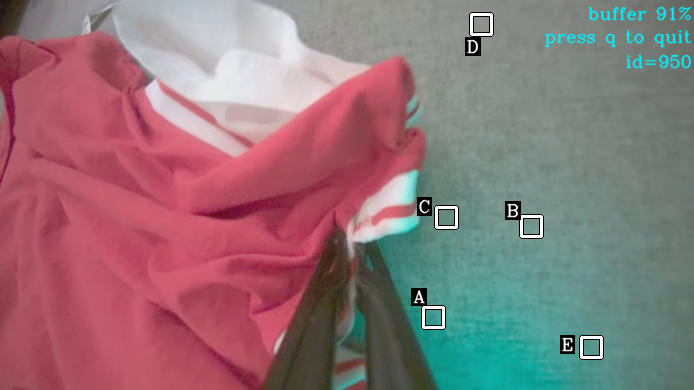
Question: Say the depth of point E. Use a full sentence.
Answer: The distance from the camera to point E comes out to 7.8 centimeters.

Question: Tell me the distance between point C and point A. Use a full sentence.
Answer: The segment joining point C and point A has a length of 3.5 centimeters.

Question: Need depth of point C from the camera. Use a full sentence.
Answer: The estimated depth of point C from the camera is 9.4 centimeters.

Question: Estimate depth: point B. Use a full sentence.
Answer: Point B has a depth from the camera of 8.7 centimeters.

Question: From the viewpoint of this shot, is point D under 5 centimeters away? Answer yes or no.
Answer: no

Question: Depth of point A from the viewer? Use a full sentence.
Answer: The camera is separated from point A by 9.2 centimeters.

